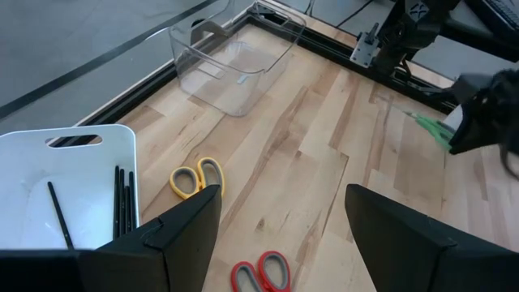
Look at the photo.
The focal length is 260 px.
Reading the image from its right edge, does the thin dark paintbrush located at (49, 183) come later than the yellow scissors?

Yes

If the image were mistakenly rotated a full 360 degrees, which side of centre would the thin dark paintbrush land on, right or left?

Left

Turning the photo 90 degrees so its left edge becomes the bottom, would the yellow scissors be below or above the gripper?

Below

